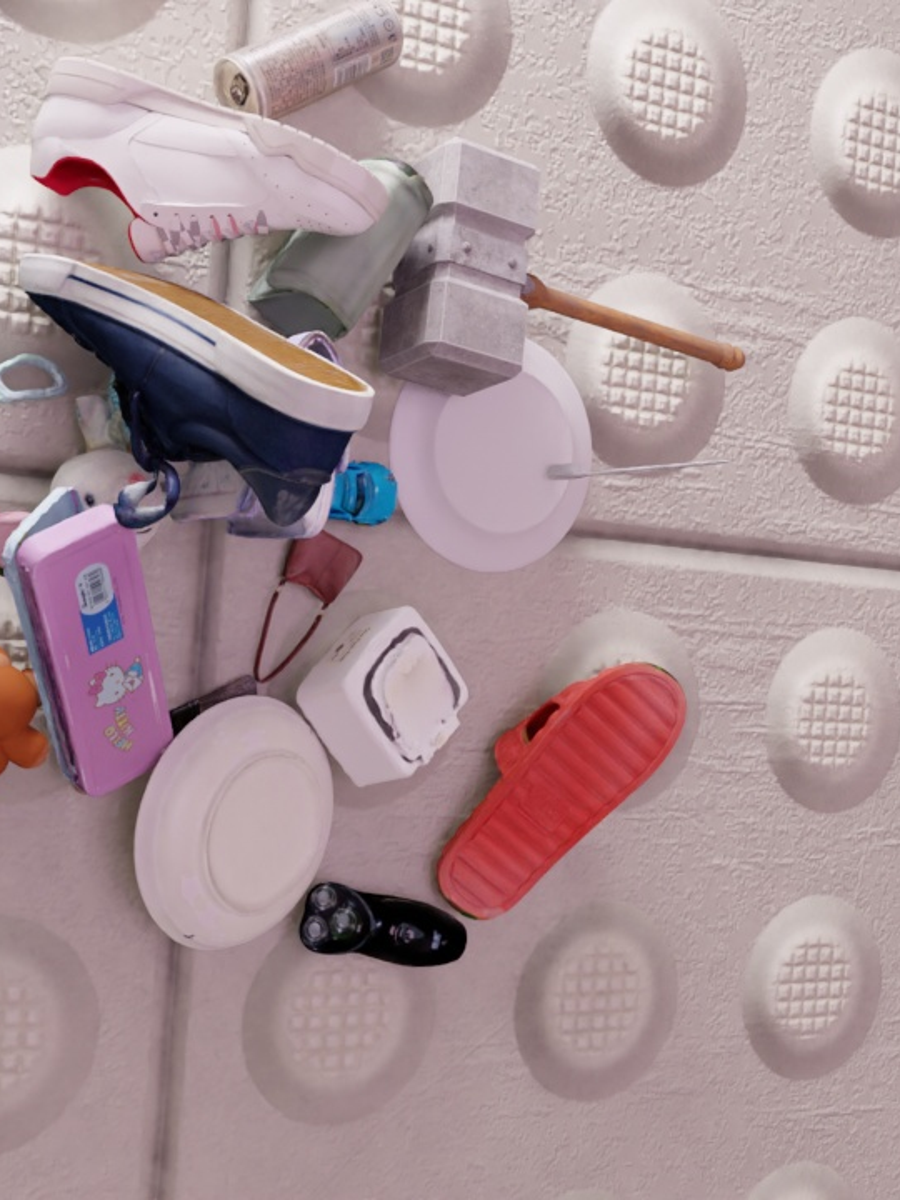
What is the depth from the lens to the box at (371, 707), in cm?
110.3
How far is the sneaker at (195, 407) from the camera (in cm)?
94.7
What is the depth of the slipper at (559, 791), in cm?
120.0
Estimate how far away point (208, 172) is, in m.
0.957
